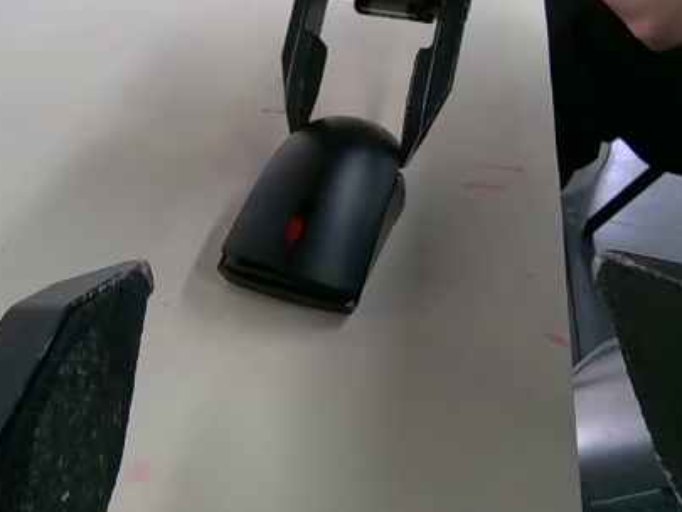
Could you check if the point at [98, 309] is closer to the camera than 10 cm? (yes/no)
Yes.
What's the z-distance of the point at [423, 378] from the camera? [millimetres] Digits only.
237
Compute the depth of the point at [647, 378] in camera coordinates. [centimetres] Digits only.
9.3
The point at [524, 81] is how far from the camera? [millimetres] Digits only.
412
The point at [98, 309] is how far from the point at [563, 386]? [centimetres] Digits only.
19.4
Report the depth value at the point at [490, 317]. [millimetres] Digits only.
260
